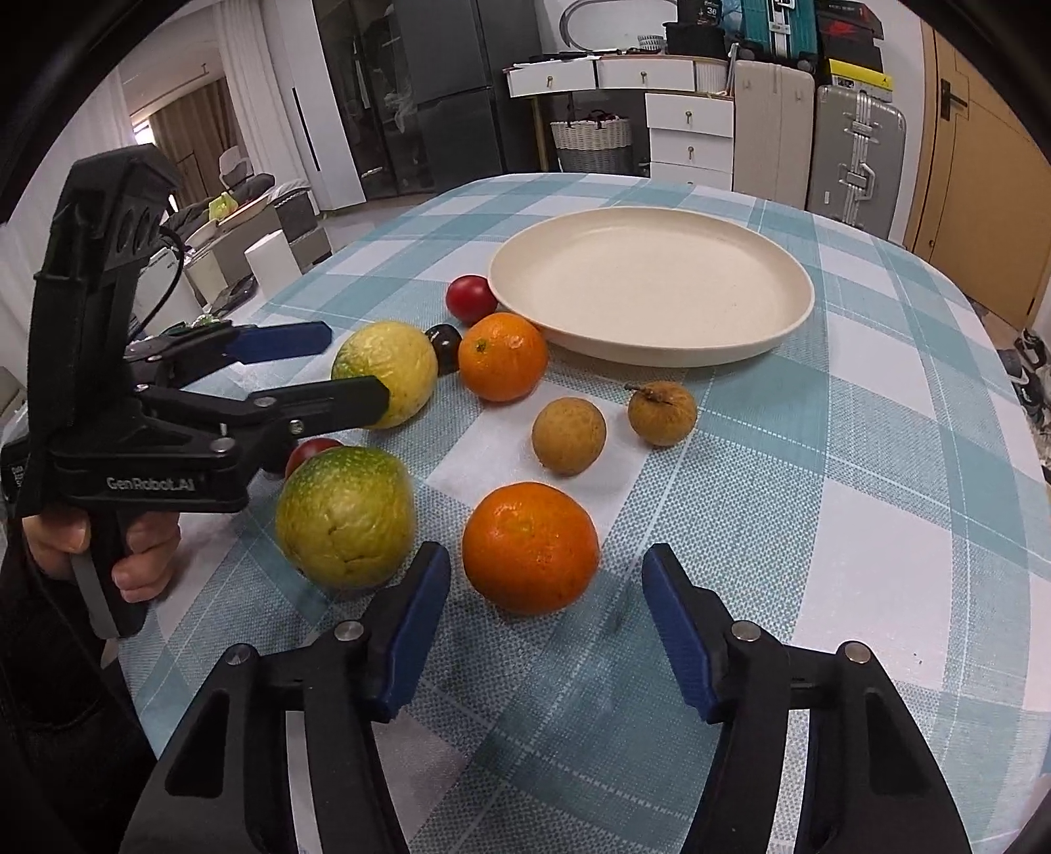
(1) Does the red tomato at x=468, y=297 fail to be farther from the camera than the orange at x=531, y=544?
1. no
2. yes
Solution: 1
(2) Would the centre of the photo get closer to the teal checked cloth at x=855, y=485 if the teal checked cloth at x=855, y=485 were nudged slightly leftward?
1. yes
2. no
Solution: 1
